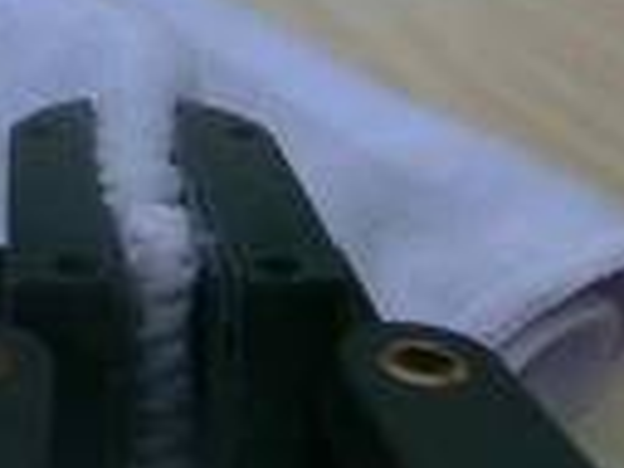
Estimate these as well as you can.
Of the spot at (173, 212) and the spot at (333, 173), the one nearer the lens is the spot at (173, 212).
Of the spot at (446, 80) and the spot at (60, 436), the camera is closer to the spot at (60, 436).
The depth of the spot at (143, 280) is 9 centimetres.
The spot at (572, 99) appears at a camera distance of 26 centimetres.
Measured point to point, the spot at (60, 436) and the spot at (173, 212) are 2 centimetres apart.
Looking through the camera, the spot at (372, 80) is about 26 centimetres away.
